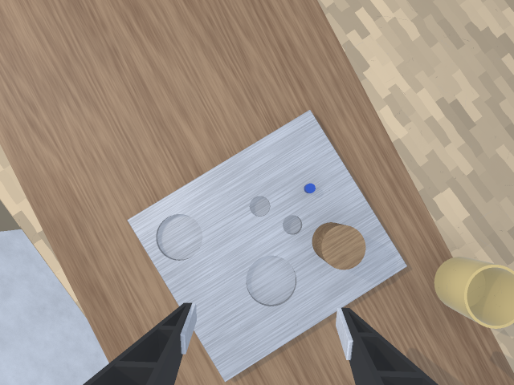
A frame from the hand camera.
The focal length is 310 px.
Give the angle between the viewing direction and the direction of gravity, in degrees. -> About 2 degrees
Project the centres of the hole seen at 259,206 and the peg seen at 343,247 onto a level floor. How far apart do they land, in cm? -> About 8 centimeters
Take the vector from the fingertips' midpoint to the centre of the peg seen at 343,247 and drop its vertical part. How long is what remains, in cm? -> About 7 centimeters
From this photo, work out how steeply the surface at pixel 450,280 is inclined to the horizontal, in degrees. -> About 89 degrees
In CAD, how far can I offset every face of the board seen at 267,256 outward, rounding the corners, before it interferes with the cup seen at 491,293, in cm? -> About 3 centimeters
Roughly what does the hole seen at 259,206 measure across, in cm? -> About 2 centimeters
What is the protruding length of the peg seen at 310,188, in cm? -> About 1 centimeter
